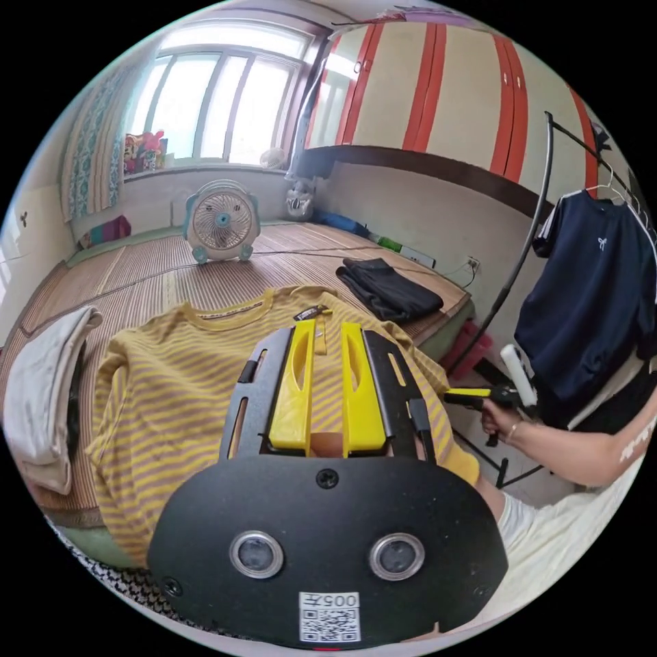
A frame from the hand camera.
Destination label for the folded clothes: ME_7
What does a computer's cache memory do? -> It keeps frequently used data close to the processor so it can be accessed more quickly.
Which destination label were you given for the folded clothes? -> ME_7
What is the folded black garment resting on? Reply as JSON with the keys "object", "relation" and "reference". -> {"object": "folded black garment", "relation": "on", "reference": "woven bed mat"}
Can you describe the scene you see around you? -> I'm in a bedroom with a large window and a bed covered by a woven mat, with clothes spread out and folded on it. Cabinets line the upper wall, and dark clothing hangs on a rack to the right. A person's arm reaches in from the right holding a device with a yellow part.
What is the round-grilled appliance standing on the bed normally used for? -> It is a fan, normally used to move air and keep people cool.
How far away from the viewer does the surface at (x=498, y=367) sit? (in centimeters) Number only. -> 138.1
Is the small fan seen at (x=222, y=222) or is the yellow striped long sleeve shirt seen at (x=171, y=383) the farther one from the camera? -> small fan
